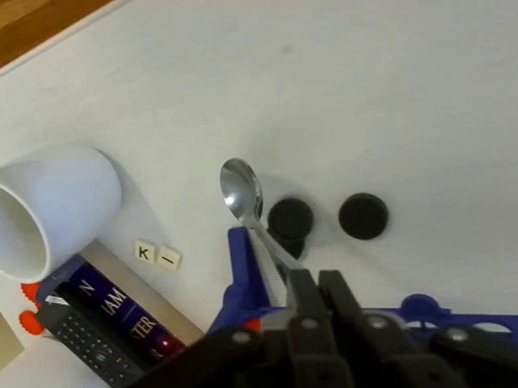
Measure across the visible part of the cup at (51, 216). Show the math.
Real size: about 7.4 cm
Edges: (11, 164), (77, 251)
Size in the image = sqrt((77 - 11)^2 + (251 - 164)^2) = 109 px
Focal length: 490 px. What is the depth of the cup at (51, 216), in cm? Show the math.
Depth = focal length * real size / size in the image = 490 * 7.4 / 109 = 33.3 cm
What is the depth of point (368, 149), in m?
0.30
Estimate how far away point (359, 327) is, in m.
0.13
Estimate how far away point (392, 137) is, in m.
0.29
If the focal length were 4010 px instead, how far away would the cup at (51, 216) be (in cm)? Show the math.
Depth = focal length * real size / size in the image = 4010 * 7.4 / 109 = 272.2 cm
